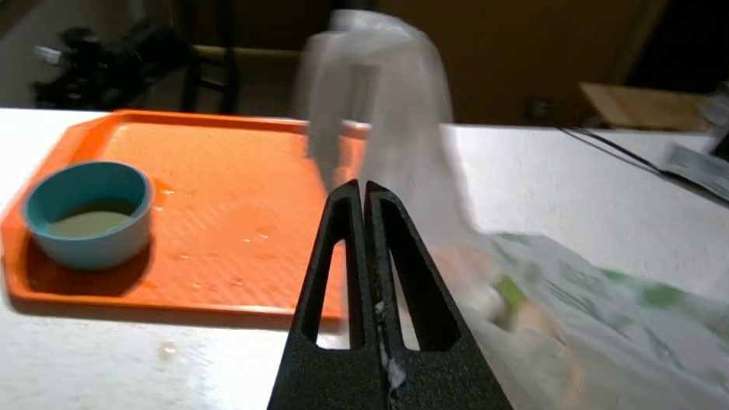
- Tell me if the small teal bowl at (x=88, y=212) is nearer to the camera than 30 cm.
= No
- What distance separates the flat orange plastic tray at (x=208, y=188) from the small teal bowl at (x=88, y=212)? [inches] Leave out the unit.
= 5.0
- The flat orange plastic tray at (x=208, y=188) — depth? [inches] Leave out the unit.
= 21.6
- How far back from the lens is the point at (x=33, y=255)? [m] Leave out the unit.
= 0.435
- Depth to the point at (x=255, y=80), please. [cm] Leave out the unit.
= 239.7
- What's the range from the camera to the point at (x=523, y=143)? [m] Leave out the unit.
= 0.720
